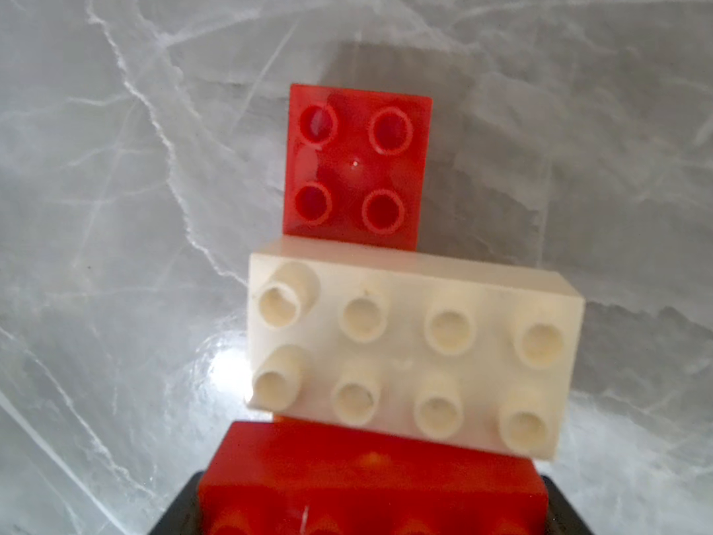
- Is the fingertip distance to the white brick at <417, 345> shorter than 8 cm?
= Yes.
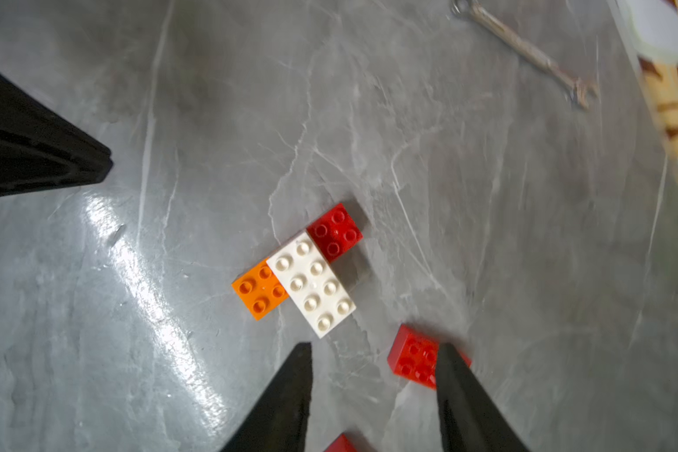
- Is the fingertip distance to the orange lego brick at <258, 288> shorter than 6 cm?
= No.
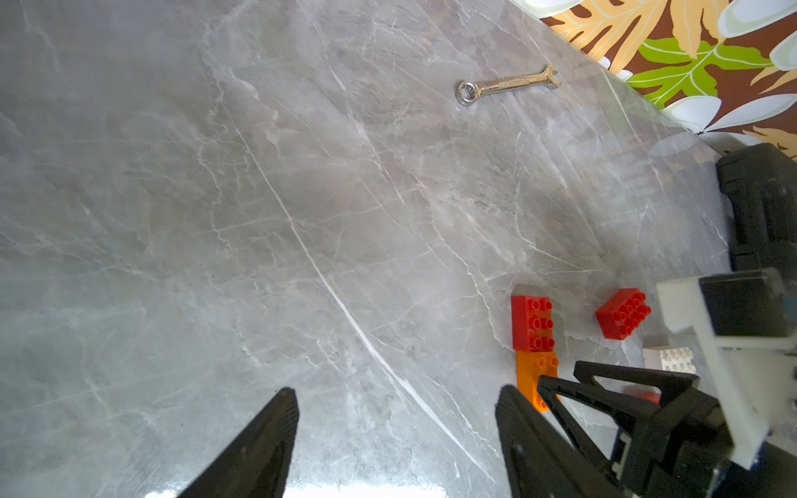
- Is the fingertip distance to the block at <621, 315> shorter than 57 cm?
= Yes.
